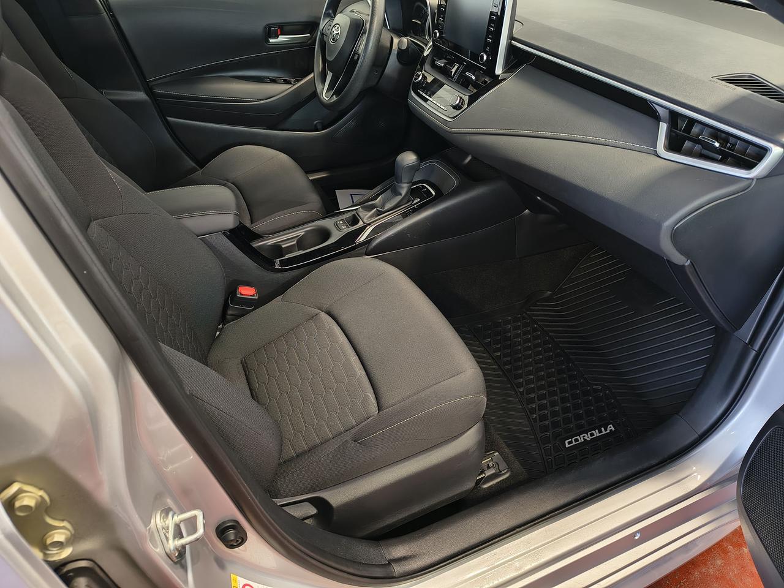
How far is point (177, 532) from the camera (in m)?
0.53
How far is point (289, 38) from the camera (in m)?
1.67
